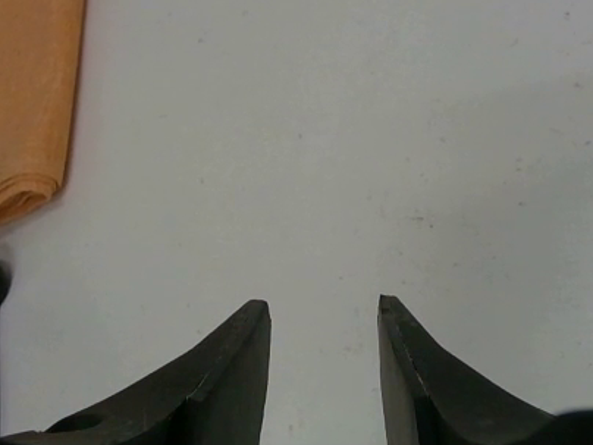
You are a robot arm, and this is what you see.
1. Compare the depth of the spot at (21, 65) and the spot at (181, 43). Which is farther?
The spot at (21, 65) is farther.
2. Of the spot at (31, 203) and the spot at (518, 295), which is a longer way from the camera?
The spot at (31, 203) is farther.
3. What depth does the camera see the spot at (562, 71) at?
I'd estimate 270 mm.
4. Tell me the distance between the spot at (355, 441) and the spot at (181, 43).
Close to 332 mm.
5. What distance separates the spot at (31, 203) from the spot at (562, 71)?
They're about 424 mm apart.
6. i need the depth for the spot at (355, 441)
I'd estimate 274 mm.
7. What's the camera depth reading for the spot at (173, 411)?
Close to 79 mm.
